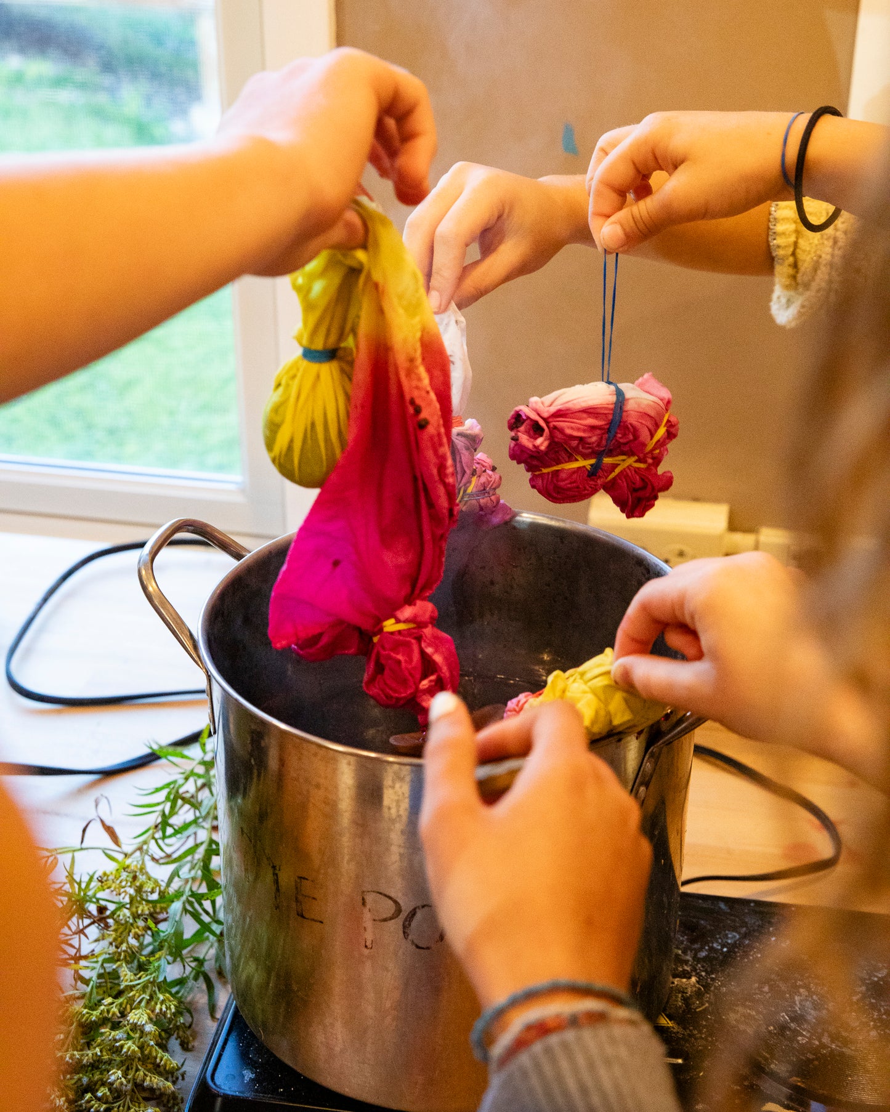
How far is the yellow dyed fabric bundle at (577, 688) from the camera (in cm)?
50.8
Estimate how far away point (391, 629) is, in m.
0.548
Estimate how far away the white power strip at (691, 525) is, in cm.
105.2
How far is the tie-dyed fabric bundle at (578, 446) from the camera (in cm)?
62.4
